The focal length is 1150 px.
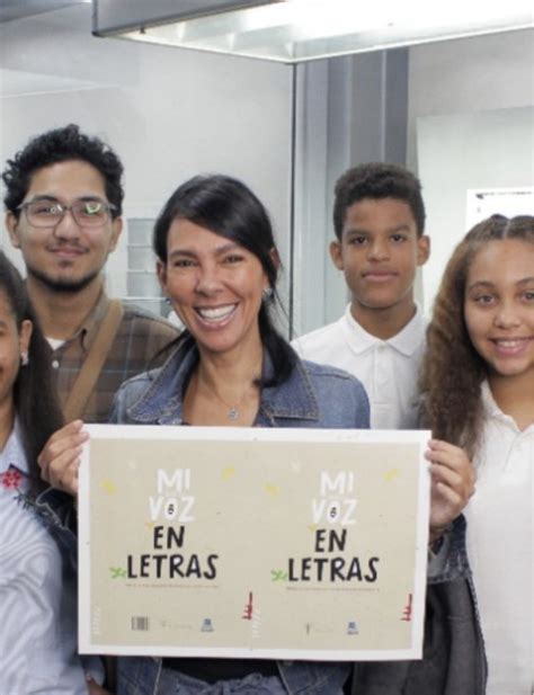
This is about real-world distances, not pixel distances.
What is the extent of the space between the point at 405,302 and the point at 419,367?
0.22 metres

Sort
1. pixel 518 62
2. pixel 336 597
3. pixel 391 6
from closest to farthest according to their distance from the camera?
pixel 336 597 → pixel 391 6 → pixel 518 62

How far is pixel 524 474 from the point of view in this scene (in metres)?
1.67

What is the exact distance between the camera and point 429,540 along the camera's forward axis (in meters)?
1.65

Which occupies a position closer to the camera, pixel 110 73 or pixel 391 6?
pixel 391 6

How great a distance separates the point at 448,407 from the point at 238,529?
0.41m

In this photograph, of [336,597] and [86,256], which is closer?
[336,597]

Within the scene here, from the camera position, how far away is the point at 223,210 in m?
1.64

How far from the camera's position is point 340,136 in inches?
107

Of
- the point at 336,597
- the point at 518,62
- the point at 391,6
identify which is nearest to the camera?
the point at 336,597

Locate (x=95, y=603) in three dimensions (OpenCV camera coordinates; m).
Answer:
(-0.24, 0.35, 1.59)

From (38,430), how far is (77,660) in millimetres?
331

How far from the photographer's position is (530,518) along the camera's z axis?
165 centimetres

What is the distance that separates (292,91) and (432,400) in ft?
3.76

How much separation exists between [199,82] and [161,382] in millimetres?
1117

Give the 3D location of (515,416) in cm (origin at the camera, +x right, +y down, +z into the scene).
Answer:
(38, 11, 176)

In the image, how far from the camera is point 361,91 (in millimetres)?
2678

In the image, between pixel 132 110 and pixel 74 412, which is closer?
pixel 74 412

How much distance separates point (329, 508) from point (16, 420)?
0.46m

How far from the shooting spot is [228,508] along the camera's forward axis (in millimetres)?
1608

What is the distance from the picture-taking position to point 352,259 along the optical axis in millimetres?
2195

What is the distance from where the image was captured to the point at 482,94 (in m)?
2.51

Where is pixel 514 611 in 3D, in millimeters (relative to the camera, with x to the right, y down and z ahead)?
(356, 379, 1656)
